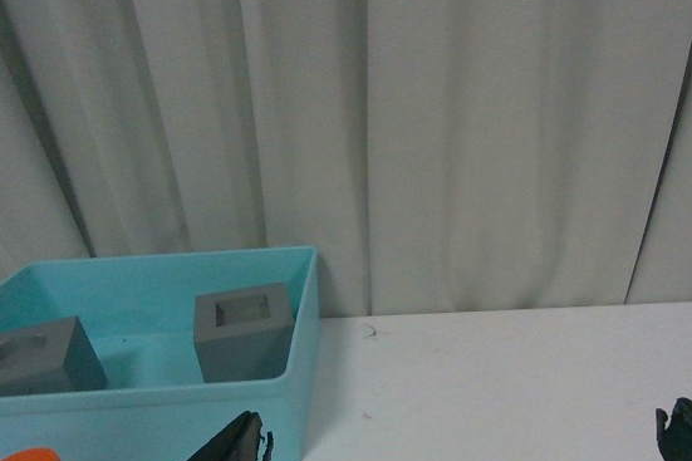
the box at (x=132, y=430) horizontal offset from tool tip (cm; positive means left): 21.2
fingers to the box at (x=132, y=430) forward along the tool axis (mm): 199
